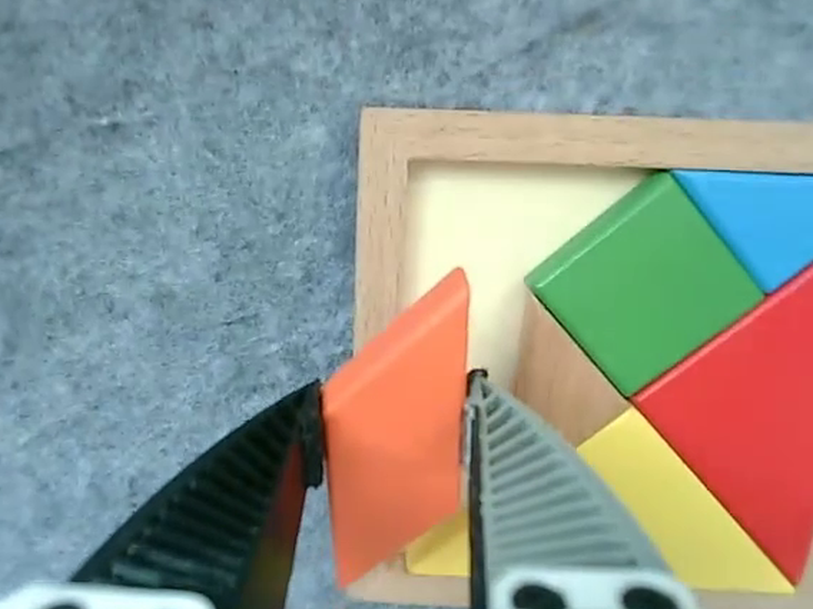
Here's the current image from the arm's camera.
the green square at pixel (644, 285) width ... 3.5 cm.
